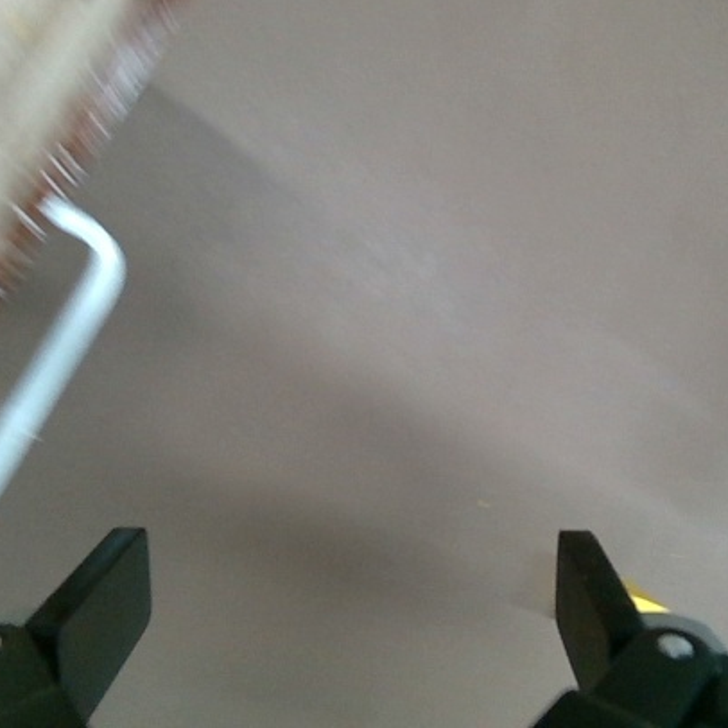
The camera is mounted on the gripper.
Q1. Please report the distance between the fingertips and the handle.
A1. 283 mm

